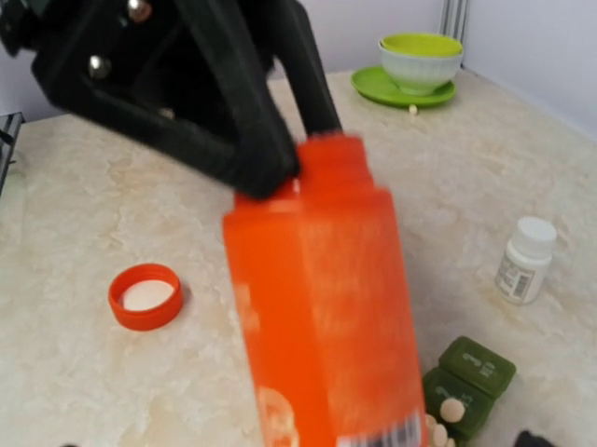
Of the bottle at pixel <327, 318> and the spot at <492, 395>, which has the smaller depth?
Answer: The bottle at pixel <327, 318> is nearer.
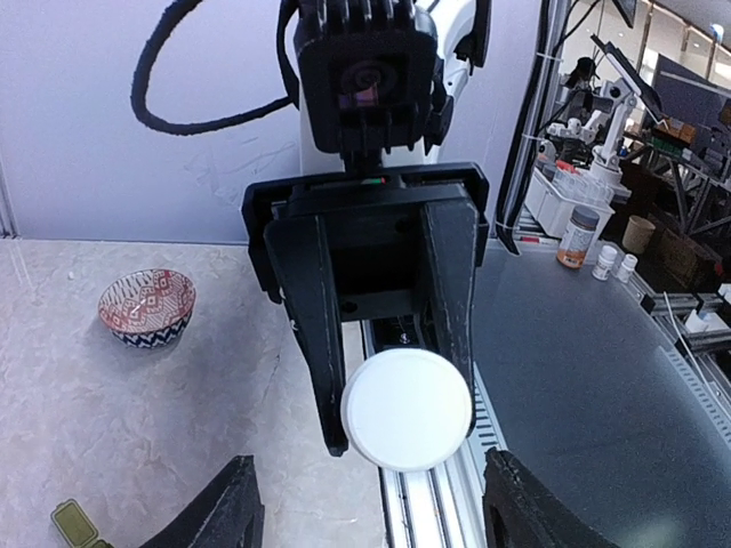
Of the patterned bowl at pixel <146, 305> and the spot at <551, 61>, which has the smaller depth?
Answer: The patterned bowl at pixel <146, 305> is nearer.
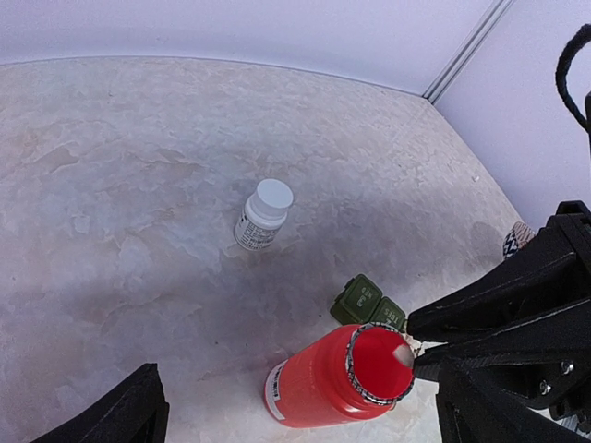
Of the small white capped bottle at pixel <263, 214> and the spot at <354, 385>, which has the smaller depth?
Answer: The spot at <354, 385> is nearer.
